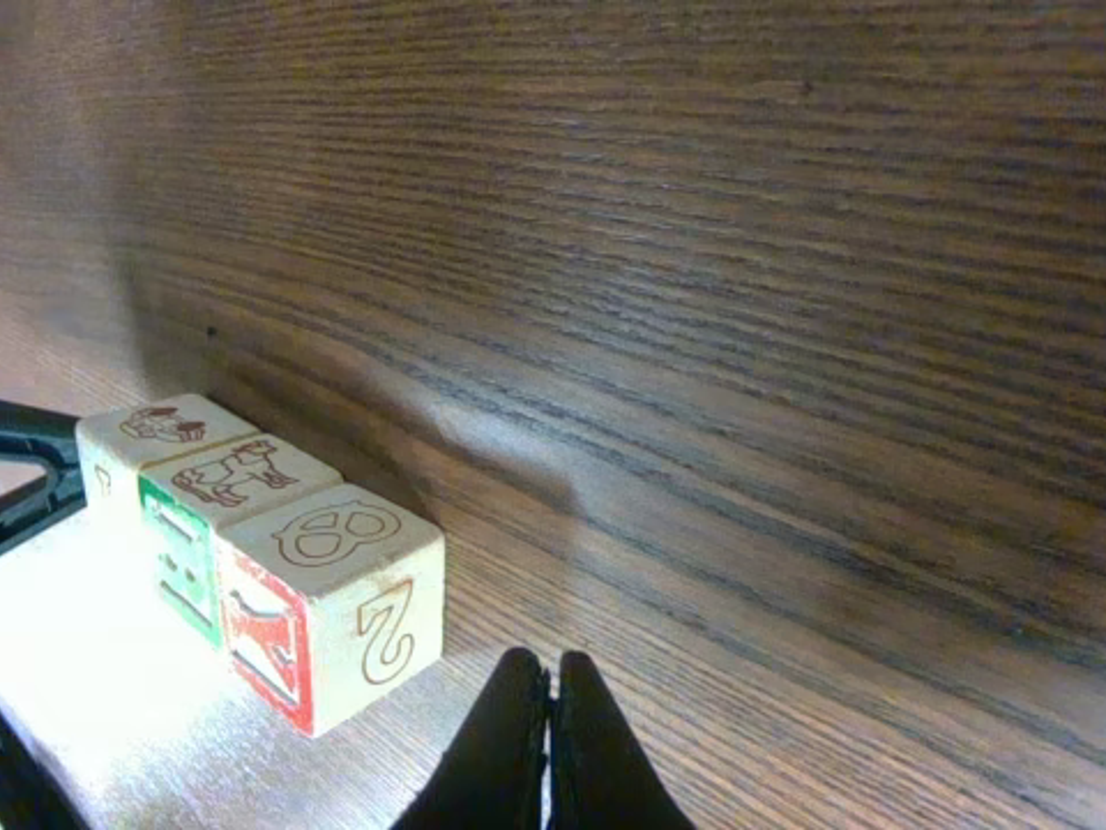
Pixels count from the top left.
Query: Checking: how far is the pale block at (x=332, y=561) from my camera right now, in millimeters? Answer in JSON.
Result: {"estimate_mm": 131}
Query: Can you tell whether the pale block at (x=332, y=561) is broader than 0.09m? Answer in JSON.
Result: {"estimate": false}
